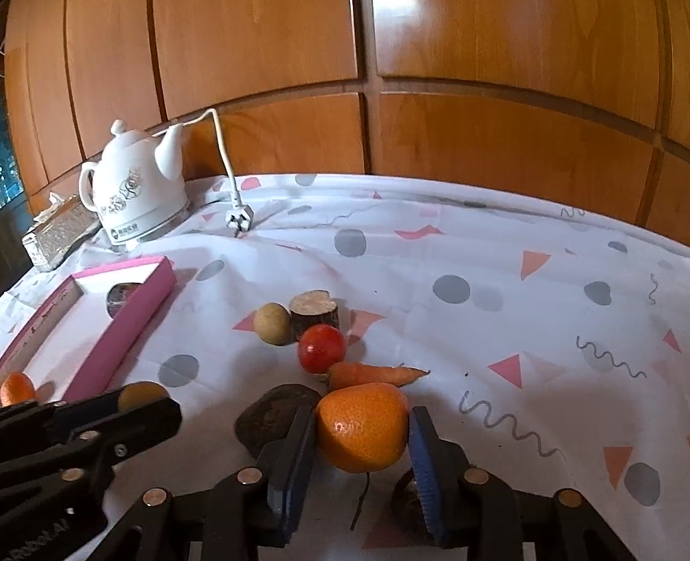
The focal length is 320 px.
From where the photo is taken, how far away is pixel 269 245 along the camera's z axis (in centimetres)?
29.8

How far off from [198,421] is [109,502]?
0.08 metres

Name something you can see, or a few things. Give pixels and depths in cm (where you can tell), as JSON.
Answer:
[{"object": "patterned cloth", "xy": [552, 330], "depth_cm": 20.1}, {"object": "red tomato", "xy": [321, 348], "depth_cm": 18.3}, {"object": "carrot", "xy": [374, 374]}, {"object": "tan fruit", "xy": [273, 322], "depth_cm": 20.3}, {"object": "tissue box", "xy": [57, 233]}, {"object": "white kettle", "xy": [135, 187], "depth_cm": 36.5}]

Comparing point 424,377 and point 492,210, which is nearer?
point 424,377

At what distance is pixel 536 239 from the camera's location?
29.6 centimetres

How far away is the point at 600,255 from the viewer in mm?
269

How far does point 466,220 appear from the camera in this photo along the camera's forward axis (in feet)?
1.08

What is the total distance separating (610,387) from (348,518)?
0.19m

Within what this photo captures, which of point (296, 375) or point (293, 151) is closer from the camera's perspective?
point (296, 375)

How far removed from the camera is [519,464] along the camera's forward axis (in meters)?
0.12

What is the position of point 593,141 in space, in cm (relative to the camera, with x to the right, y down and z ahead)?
(29.3, -18.5, 27.7)

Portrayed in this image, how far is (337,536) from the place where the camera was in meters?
0.11

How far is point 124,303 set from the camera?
0.21 metres

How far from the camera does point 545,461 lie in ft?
0.40

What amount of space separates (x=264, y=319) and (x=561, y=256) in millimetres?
241

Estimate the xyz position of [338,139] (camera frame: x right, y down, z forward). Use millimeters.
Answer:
(-11, -192, 409)

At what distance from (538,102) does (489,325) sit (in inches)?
11.30

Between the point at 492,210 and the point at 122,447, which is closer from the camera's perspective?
the point at 122,447
